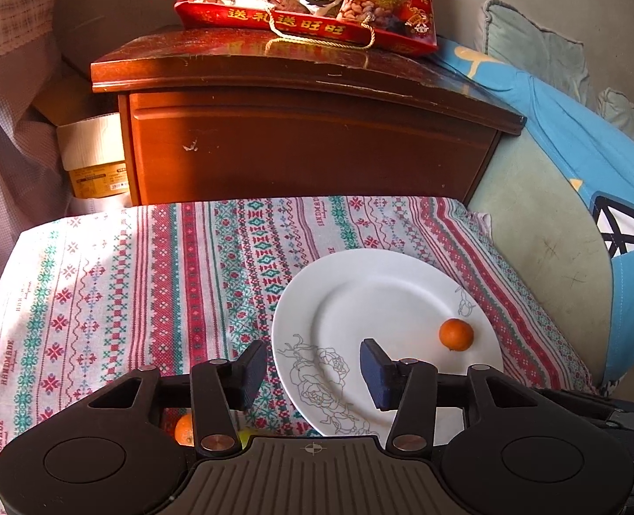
Measured from the camera, the closer of point (71, 287) and point (536, 317) is point (71, 287).
Of point (306, 248) and point (356, 335), the one sitting further away is point (306, 248).
The distance from the camera to point (156, 101) comes out to 10in.
The 3D distance between point (536, 317) and point (356, 335) comes to 9in.
Point (486, 353) sits 10in from the camera.
